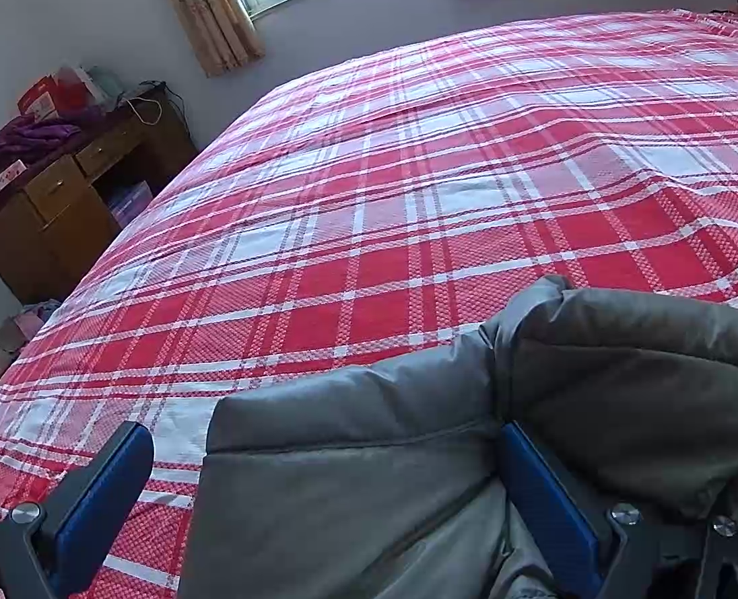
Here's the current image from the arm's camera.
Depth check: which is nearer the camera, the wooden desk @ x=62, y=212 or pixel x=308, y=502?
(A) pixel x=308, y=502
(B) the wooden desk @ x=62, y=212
(A) pixel x=308, y=502
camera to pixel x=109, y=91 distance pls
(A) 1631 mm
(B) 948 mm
(A) 1631 mm
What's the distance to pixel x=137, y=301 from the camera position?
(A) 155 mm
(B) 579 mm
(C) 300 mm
(C) 300 mm
